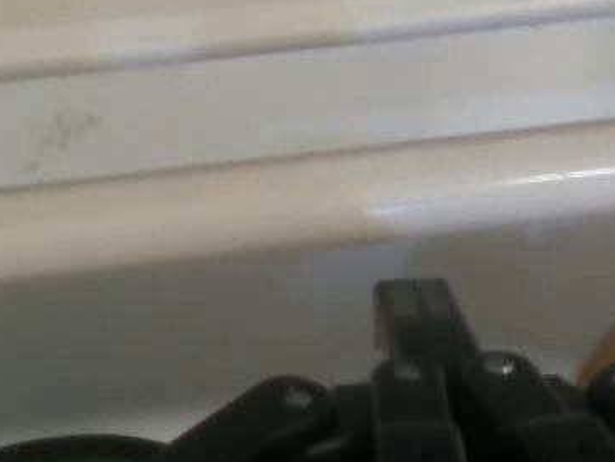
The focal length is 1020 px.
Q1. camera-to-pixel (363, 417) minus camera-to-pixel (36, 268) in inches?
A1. -2.5

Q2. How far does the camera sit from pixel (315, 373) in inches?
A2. 12.3

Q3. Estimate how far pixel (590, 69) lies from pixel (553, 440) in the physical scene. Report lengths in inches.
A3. 10.0

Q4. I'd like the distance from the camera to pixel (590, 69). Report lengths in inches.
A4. 13.8

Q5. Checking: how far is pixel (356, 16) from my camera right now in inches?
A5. 7.1

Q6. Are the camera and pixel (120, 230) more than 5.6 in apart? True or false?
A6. True.

